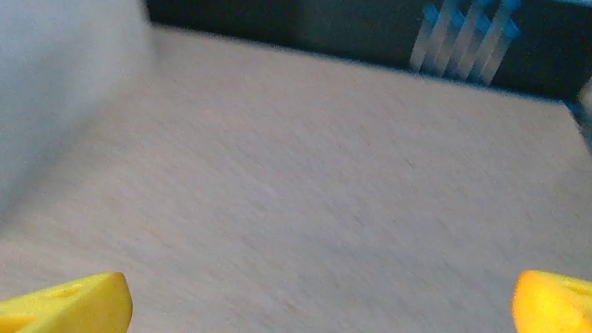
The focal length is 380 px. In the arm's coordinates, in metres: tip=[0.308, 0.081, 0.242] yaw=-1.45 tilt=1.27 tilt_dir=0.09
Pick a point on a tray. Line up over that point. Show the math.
Tray: pixel (59, 58)
Spot straight below the gripper: below the image
Offset right in the image: about -0.236 m
Offset up in the image: about 0.278 m
Image right, in the arm's axes = (cos(yaw), sin(yaw)) = (cos(-1.45), sin(-1.45)) = (0.121, -0.993)
Image up, in the arm's axes = (-sin(yaw), cos(yaw)) = (0.993, 0.121)
Move = offset right * image right + offset up * image up = -0.236 * (0.121, -0.993) + 0.278 * (0.993, 0.121) = (0.247, 0.268) m
Target = tip + move = (0.308, 0.081) + (0.247, 0.268) = (0.555, 0.349) m
Length of the move = sqrt(0.247^2 + 0.268^2) = 0.364 m
Lined up already (within 0.02 m)? 0.364 >= 0.02, so no
